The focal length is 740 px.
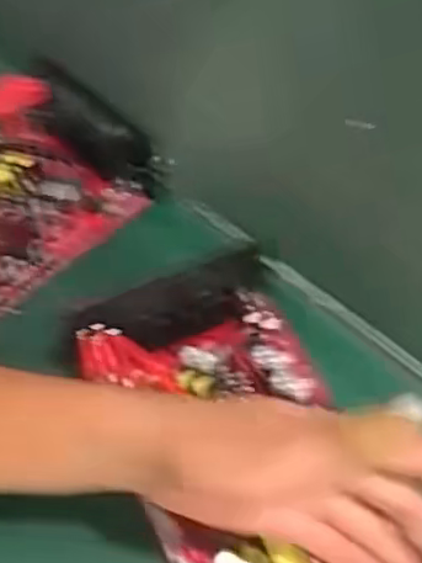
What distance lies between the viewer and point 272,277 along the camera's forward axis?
52.9 centimetres

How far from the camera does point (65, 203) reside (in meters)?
0.516

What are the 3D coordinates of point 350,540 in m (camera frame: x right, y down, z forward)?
(0.065, 0.122, 0.352)

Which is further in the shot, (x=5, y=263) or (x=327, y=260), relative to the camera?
(x=327, y=260)

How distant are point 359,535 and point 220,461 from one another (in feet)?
0.300

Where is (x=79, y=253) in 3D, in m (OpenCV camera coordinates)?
(-0.094, -0.020, 0.527)

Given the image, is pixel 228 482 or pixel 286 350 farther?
pixel 286 350

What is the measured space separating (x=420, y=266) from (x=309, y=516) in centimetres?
39.2

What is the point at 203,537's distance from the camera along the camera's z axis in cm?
40.0

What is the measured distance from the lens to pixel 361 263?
2.275ft

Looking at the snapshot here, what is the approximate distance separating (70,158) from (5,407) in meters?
0.248

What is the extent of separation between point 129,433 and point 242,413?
0.052 metres

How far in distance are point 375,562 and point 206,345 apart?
0.522 ft

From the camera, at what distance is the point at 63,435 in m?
0.334

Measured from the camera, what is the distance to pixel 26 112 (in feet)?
1.776

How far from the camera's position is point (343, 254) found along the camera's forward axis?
27.17 inches

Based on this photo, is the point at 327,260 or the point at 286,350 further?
the point at 327,260

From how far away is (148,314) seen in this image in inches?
17.53

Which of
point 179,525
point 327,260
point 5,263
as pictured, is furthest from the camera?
point 327,260

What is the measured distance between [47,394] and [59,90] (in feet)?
0.945

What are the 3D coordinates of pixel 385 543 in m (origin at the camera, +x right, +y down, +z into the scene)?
(0.080, 0.122, 0.348)

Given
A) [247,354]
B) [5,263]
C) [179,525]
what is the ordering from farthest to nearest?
[5,263] → [247,354] → [179,525]

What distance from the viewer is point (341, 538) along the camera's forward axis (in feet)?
1.157
